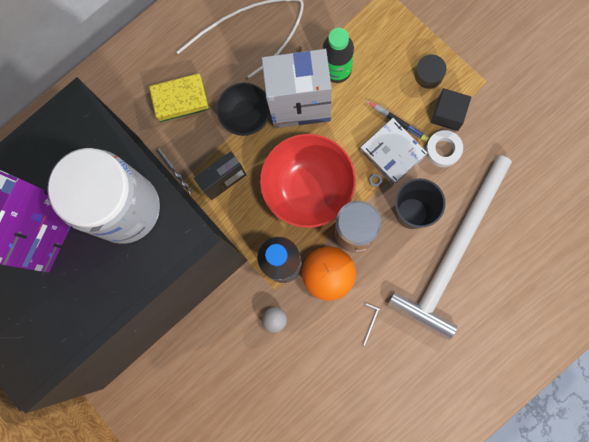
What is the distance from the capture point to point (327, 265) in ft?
3.403

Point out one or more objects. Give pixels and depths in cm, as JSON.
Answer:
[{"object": "cap", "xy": [430, 71], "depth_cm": 112.0}, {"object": "hammer", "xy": [451, 258], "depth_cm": 108.1}]

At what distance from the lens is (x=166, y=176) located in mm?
1134

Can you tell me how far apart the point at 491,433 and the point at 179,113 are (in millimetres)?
714

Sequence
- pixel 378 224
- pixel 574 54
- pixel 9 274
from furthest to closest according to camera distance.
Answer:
pixel 574 54
pixel 378 224
pixel 9 274

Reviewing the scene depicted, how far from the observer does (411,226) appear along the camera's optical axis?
1.032 metres

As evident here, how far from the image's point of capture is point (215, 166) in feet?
3.480

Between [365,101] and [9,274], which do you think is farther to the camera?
[365,101]

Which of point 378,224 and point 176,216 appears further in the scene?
point 378,224

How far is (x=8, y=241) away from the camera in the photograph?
27.95 inches

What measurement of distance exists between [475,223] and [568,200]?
16.2 centimetres

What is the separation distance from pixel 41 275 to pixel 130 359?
0.276 m

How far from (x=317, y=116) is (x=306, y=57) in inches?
5.42

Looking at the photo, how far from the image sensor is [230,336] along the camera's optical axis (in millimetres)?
1105

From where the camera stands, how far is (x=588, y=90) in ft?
3.726

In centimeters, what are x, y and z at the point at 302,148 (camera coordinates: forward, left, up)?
(112.0, -1.4, 11.8)

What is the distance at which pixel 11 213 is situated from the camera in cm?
69.2

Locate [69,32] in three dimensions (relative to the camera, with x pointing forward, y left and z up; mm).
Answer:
(1250, 409, 342)
